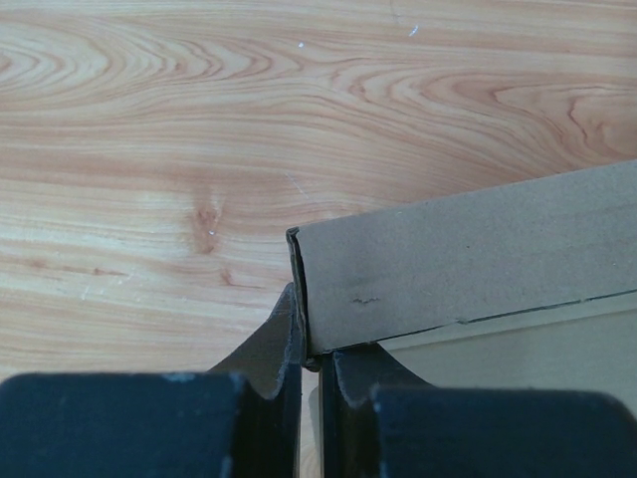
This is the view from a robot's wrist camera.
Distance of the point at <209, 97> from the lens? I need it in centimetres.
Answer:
25.1 cm
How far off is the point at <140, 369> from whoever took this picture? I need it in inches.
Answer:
9.1 in
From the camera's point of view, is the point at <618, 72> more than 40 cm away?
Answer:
no
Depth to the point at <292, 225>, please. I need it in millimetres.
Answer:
234 mm
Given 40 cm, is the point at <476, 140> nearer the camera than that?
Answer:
yes
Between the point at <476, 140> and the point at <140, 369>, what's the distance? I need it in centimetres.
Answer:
21.9 cm
